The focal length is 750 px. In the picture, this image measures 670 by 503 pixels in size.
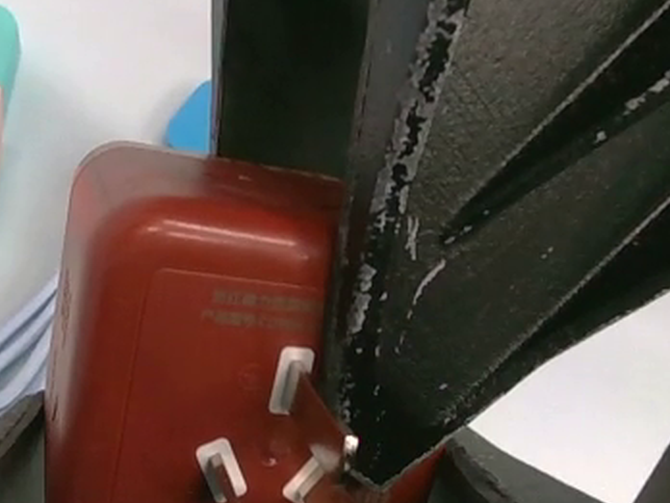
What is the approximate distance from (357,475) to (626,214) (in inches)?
1.76

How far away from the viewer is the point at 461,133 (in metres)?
0.082

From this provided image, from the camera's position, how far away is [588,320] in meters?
0.095

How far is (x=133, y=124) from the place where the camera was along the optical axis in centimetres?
45.3

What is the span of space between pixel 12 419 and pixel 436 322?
75 millimetres

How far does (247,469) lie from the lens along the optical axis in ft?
0.329

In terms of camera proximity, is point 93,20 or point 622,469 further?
point 93,20

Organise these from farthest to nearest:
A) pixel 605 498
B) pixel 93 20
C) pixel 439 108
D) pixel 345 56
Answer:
pixel 93 20 > pixel 605 498 > pixel 345 56 > pixel 439 108

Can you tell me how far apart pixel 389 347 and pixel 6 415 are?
73 mm

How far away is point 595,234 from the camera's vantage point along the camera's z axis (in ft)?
0.301

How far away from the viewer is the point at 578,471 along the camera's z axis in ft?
1.369

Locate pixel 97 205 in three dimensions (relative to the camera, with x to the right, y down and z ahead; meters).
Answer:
(-0.031, -0.006, 0.096)

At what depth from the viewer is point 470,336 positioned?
92 millimetres

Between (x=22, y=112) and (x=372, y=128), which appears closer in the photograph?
(x=372, y=128)

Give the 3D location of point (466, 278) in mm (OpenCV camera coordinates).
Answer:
(15, 3, 88)

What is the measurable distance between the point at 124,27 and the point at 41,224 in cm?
14.3

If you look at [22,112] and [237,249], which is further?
[22,112]

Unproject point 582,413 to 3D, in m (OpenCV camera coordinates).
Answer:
(0.136, 0.090, 0.431)

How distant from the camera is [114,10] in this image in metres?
0.483

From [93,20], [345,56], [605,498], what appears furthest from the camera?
[93,20]

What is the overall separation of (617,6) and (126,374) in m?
0.069

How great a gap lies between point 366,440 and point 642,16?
0.182 feet

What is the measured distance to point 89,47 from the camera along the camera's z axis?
469mm
